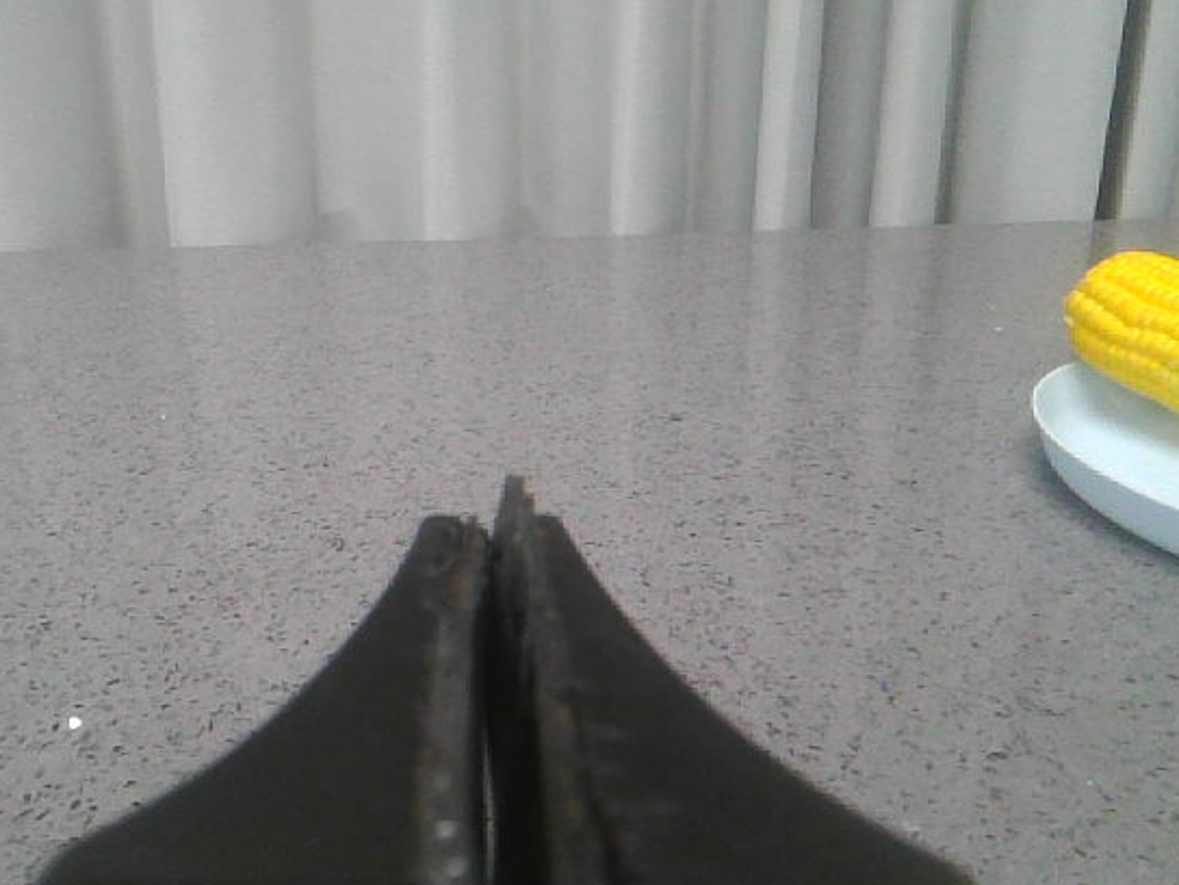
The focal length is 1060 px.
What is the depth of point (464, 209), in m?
0.750
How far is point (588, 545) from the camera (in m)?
0.336
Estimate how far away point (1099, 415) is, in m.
0.404
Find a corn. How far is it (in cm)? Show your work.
Position in the image: (1128, 311)
Opposite edges: (1125, 252), (1125, 385)
Apparent span = 385 − 252 = 133 px
Real span ≈ 5.1 cm
Distance from the camera = focal length × real span ÷ apparent span = 1060 × 5.1 ÷ 133 = 40.6 cm
